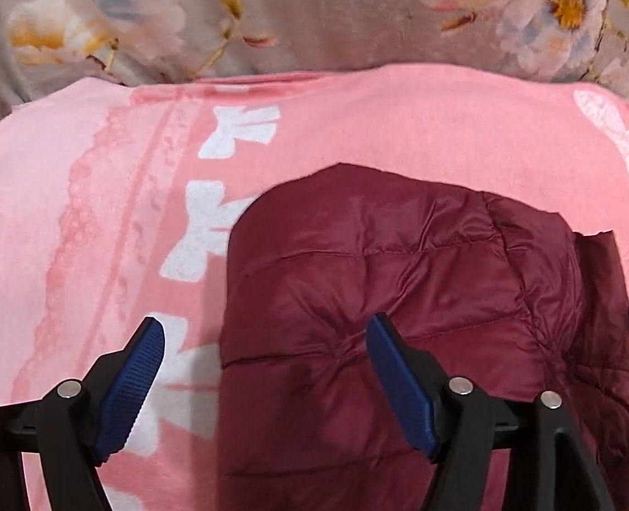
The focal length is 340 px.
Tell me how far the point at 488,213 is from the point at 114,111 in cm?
43.0

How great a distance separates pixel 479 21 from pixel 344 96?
221 millimetres

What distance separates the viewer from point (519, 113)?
35.4 cm

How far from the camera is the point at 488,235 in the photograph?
7.70 inches

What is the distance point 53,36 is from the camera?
281 millimetres

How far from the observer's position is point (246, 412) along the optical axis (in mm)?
160

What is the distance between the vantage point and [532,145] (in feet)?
1.080

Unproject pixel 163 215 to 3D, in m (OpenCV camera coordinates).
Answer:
(-0.151, -0.039, 0.316)

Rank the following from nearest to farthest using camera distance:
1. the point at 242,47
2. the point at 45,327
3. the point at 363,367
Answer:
the point at 363,367, the point at 45,327, the point at 242,47

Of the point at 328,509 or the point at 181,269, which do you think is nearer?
the point at 328,509

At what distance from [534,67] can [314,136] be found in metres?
0.390

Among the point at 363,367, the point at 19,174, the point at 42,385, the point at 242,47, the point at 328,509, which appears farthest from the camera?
the point at 242,47

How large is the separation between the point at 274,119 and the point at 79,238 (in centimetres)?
26.1

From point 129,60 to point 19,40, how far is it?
0.178m

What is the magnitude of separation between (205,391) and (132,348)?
0.162m

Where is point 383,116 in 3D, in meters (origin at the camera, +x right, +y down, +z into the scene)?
(0.083, -0.156, 0.363)

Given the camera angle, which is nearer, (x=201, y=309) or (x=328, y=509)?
(x=328, y=509)

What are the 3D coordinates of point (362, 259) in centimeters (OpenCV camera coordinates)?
(2.8, 0.3, 19.6)

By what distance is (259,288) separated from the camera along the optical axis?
0.197 metres

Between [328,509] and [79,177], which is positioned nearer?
[328,509]

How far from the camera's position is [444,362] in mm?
162

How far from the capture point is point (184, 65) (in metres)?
0.388

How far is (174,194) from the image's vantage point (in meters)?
0.328
